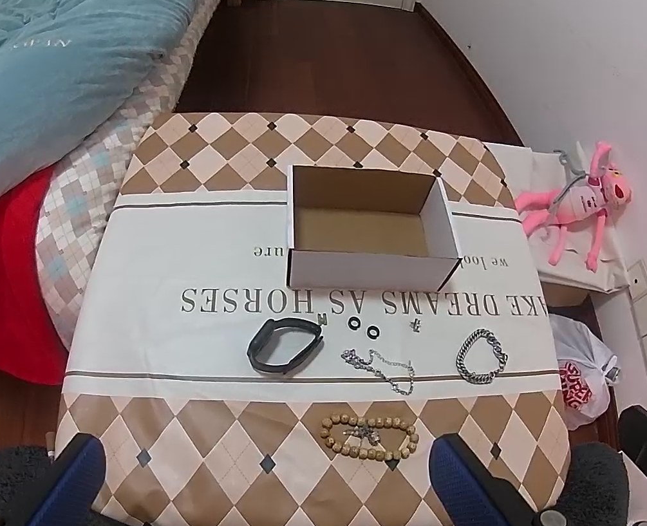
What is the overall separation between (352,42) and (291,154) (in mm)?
1501

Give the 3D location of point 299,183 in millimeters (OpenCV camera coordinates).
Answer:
(-27, -95, 468)

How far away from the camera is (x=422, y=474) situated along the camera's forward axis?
0.341m

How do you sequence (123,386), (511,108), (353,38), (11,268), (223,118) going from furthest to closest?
(353,38) → (511,108) → (223,118) → (11,268) → (123,386)

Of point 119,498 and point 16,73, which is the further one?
point 16,73

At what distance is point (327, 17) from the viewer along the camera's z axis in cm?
188.6

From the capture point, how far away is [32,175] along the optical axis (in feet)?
1.357

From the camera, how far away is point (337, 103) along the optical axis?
1.395m

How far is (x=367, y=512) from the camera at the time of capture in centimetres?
31.5

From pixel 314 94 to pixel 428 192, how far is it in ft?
3.595

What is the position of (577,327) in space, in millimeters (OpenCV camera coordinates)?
(640, 130, 829)

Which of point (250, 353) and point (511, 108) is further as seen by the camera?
point (511, 108)

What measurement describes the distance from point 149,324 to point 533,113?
4.548ft

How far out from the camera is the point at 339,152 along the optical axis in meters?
0.565

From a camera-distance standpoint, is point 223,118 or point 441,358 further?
point 223,118

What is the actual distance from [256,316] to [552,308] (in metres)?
0.911

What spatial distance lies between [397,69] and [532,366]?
61.18 inches

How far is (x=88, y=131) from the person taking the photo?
19.20 inches

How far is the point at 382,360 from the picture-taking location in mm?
401

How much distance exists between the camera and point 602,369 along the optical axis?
72.6cm

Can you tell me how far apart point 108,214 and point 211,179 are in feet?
0.494

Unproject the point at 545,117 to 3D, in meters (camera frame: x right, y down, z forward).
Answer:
(0.765, -0.514, 1.133)

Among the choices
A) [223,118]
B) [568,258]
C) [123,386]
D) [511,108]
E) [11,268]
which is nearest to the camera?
[123,386]
